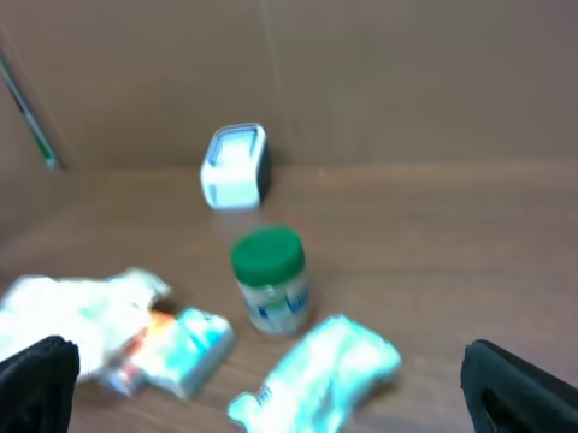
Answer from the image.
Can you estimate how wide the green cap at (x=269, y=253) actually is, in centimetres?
about 6.2 centimetres

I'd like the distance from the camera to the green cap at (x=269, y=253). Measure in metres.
about 0.345 metres

